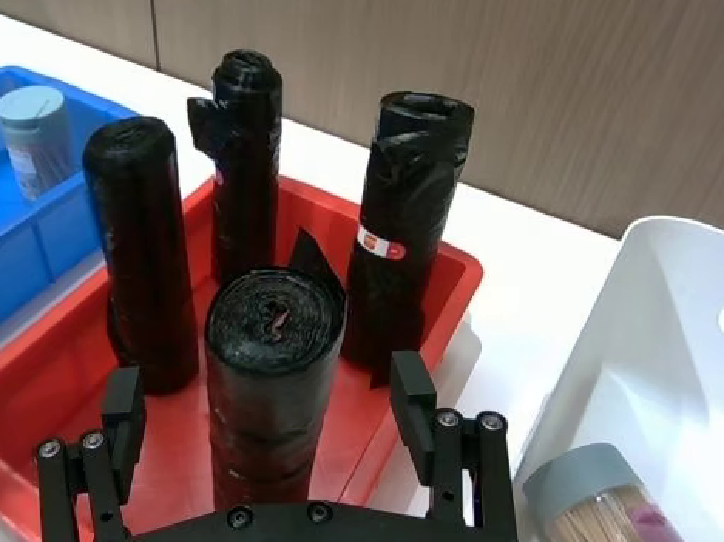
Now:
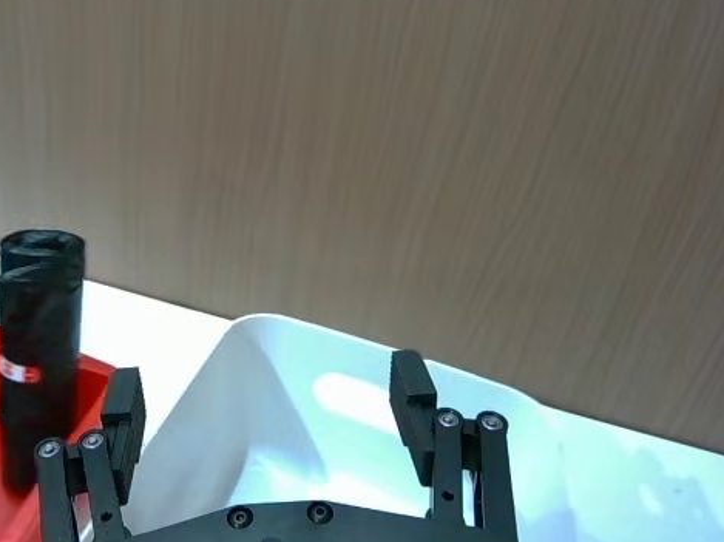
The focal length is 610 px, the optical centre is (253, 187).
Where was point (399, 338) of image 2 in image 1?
out of view
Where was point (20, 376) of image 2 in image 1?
[383, 250]
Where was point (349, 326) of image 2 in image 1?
hidden
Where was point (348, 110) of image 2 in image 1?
out of view
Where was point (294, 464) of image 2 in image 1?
[660, 391]
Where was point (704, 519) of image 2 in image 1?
out of view
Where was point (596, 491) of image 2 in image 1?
out of view
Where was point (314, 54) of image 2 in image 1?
out of view
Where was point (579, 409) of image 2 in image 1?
out of view
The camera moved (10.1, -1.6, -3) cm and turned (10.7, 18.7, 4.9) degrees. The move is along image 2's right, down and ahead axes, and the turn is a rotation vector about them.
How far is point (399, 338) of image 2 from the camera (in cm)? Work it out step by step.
Match in image 1: out of view, so can't triangulate
Estimated depth: about 51.7 cm
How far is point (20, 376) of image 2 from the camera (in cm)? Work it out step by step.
Match in image 1: (383, 250)
Lens distortion: small
With the camera's turn undone = (383, 250) rotated by (-10.7, -18.7, -4.9) degrees = (192, 364)
Parallax in x = 192 - 20 = 172 px
Pixels from centre = 192 - 253 = -61 px
Depth = (focal length * move right - pixels from centre * move ahead) / parallax = (610 * 10.1 - (-61) * (-3)) / 172 = (6161 - 183) / 172 = 5978 / 172 = 34.8 cm
